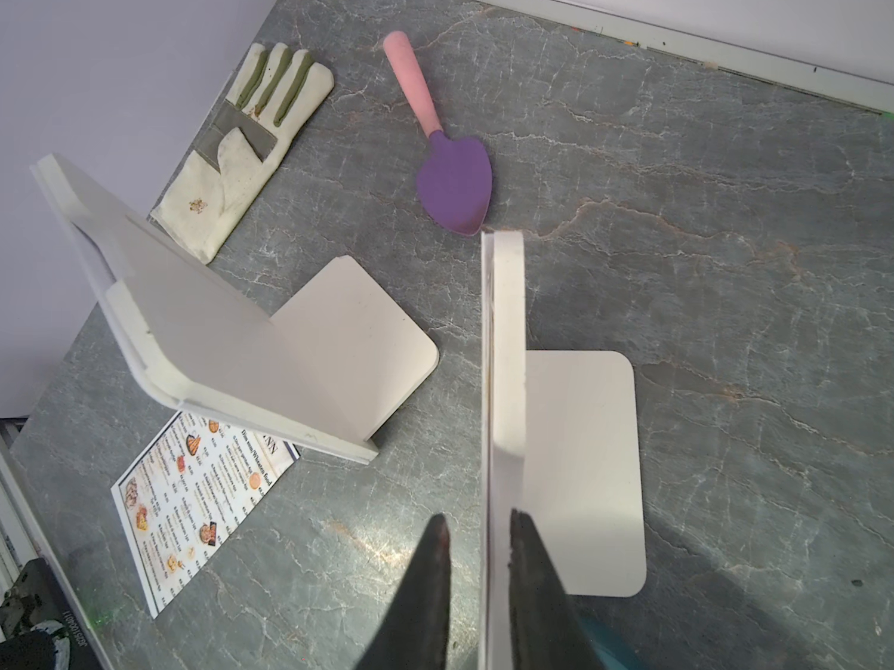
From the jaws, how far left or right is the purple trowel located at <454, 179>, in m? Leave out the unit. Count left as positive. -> 0.021
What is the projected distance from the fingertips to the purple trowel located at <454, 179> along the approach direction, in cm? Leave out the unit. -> 31.2
